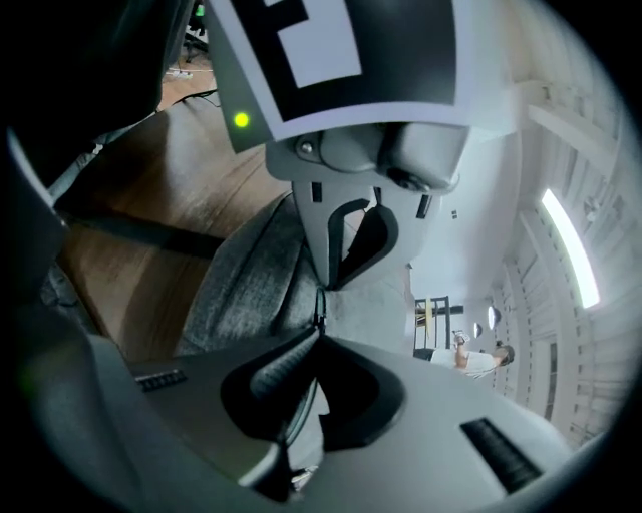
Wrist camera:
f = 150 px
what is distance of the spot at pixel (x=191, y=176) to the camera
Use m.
Around 0.141 m.
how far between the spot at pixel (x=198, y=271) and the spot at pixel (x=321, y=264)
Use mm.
Around 132 mm.
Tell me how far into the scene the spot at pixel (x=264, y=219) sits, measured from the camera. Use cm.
Around 13.3 cm.
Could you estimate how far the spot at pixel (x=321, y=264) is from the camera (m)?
Around 0.126 m.
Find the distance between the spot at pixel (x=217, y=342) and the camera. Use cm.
Around 8.5 cm.
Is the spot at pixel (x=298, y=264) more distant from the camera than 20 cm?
No.
